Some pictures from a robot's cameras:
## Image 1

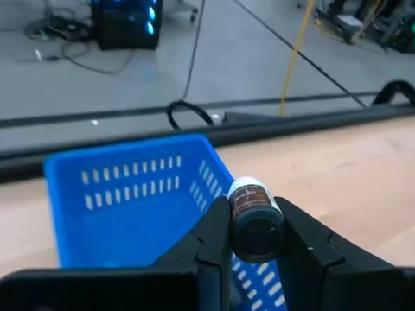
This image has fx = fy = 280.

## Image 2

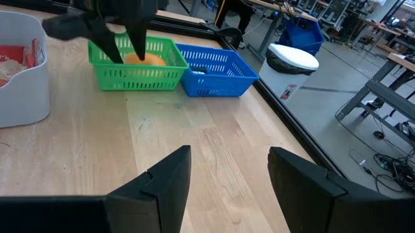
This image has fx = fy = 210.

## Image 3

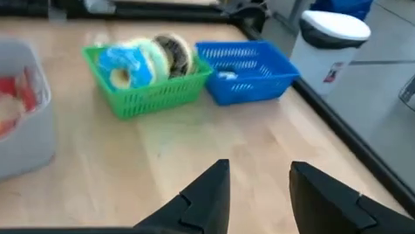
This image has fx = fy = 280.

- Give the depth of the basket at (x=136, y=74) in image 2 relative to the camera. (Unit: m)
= 0.34
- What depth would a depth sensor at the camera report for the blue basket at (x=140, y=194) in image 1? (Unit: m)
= 0.23
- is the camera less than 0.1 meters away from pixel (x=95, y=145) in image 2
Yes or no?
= No
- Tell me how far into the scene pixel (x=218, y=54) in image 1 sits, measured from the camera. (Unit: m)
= 2.49
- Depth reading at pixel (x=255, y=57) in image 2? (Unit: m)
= 3.01
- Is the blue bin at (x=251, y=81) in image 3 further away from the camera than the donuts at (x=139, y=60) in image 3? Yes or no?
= Yes
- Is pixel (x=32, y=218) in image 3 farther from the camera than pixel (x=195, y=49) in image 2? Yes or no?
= No
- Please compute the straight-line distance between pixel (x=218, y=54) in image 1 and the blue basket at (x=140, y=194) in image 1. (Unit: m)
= 2.45
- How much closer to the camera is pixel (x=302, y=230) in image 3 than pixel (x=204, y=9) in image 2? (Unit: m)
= 3.23
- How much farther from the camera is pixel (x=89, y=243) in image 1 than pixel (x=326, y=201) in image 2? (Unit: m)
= 0.14
